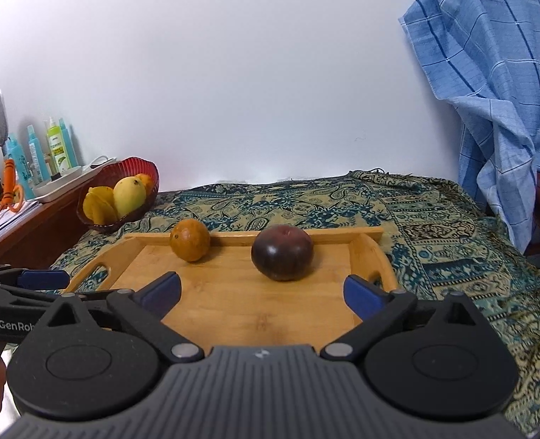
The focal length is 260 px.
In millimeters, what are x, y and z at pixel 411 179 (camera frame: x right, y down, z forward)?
(293, -80, 485)

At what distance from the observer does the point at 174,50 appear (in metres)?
0.556

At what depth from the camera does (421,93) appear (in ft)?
1.704

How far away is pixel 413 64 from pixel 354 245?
51.2 cm

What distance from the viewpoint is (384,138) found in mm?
591

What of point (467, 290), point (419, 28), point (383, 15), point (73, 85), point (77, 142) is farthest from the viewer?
point (77, 142)

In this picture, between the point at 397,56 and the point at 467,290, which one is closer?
the point at 467,290

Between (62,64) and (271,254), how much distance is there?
3.231 ft

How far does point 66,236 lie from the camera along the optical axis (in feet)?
1.667

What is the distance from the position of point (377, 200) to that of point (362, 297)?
0.358m

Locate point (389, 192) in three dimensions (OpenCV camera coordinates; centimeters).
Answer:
(22.4, -4.9, 45.6)

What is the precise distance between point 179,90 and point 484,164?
81.0cm

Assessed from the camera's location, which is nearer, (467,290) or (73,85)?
(467,290)

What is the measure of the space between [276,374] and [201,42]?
27.88 inches

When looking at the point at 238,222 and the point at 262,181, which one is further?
the point at 262,181

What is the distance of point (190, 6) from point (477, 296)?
80.9 cm

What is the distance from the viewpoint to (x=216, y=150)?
2.213 feet

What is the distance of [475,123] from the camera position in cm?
44.9

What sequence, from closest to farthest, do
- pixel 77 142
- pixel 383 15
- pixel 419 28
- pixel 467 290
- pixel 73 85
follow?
pixel 467 290, pixel 419 28, pixel 383 15, pixel 73 85, pixel 77 142

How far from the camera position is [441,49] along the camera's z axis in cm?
41.9

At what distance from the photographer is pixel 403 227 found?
13.45 inches

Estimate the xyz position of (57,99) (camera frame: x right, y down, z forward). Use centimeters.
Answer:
(-77.9, -43.3, 65.3)

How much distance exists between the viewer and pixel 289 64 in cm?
54.6
